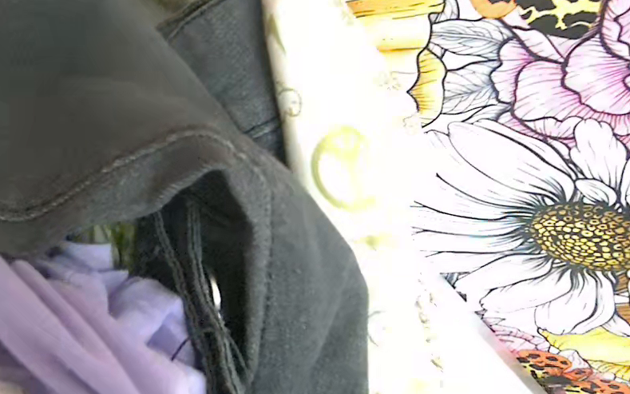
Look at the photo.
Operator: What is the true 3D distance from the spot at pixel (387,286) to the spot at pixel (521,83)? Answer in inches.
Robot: Just about 10.9 in.
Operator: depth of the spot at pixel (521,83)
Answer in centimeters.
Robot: I'd say 45.6 cm.
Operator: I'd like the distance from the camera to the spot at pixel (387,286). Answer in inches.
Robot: I'd say 9.1 in.
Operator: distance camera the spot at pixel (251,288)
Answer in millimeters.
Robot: Maybe 147 mm.
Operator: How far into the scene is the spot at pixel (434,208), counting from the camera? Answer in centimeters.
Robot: It's about 57.5 cm away.
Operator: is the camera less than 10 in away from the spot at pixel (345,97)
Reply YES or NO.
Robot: YES.
